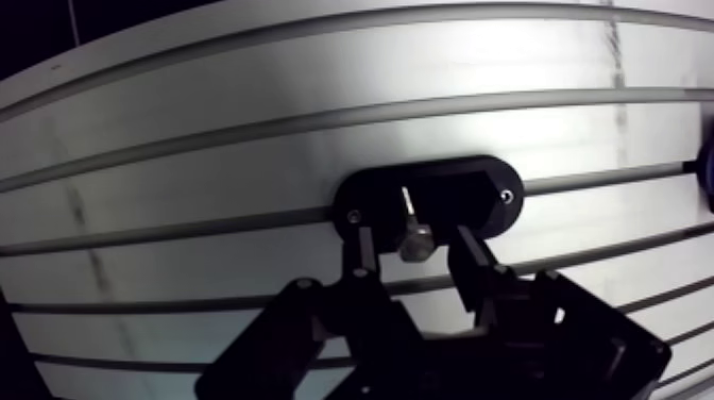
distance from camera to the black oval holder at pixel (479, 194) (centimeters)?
20.2 cm
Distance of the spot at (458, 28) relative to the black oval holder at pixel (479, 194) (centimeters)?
8.7 cm
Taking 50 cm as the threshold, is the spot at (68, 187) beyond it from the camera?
nope
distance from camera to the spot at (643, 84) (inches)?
7.6 in
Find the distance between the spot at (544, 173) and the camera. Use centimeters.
21.0 cm
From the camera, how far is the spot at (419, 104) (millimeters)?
209 mm
